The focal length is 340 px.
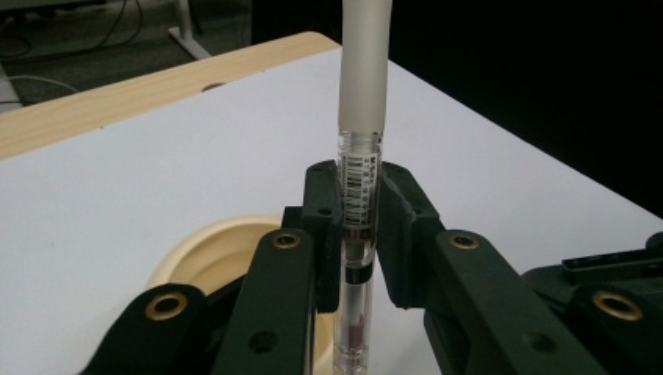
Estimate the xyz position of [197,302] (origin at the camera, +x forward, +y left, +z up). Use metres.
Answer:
(0.061, 0.024, -0.021)

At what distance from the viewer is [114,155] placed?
12.48 inches

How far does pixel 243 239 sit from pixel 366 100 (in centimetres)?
12.7

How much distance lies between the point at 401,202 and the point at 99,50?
188.4cm

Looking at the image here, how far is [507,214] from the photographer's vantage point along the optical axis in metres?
0.35

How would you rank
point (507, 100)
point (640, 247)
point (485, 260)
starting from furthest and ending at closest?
point (507, 100)
point (640, 247)
point (485, 260)

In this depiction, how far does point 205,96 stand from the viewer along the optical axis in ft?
1.30

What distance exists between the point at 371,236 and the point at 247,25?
203.2cm

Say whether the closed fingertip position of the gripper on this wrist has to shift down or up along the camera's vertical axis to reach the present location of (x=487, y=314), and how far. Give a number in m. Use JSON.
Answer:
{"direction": "down", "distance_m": 0.018}

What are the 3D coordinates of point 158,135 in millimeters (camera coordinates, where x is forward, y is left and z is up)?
(343, 176, 53)

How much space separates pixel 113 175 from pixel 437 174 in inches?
12.55

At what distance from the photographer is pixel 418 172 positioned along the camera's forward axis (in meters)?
0.37

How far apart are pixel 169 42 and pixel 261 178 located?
165.8 cm

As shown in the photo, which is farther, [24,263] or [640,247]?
[640,247]

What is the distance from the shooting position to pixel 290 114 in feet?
1.31

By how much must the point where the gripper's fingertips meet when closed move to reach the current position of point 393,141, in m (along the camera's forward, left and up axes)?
(0.285, -0.062, 0.056)

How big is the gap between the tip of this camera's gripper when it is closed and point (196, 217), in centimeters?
21.6

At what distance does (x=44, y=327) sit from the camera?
215mm

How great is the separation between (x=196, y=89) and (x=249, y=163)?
167 millimetres

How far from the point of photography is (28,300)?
0.22 m

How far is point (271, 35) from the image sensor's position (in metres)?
1.32

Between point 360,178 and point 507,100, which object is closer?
point 360,178

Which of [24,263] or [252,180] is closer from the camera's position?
[24,263]

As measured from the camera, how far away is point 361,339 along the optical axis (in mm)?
93

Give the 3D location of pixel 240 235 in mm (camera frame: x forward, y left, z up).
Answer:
(181, 49, -25)

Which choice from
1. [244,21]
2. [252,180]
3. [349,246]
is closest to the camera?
[349,246]

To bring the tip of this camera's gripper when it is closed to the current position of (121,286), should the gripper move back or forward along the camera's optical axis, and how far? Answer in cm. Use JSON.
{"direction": "forward", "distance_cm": 12.8}
